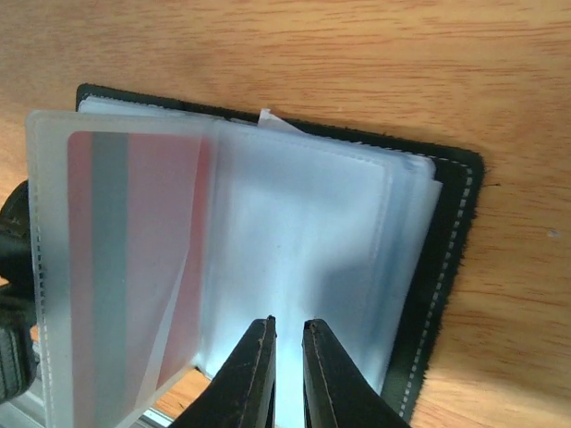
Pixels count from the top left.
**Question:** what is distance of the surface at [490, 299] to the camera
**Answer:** Approx. 9.8 centimeters

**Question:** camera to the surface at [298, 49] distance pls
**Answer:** Approx. 10.9 centimeters

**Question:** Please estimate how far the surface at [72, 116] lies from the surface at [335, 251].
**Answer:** Approx. 7.2 centimeters

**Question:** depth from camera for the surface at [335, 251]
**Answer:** Approx. 10.3 centimeters

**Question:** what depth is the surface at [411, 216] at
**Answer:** Approx. 9.3 centimeters

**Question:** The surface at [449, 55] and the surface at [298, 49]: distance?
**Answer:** Approx. 4.3 centimeters

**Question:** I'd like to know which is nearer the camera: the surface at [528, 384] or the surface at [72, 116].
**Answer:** The surface at [72, 116]

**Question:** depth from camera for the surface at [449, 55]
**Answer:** Approx. 9.2 centimeters

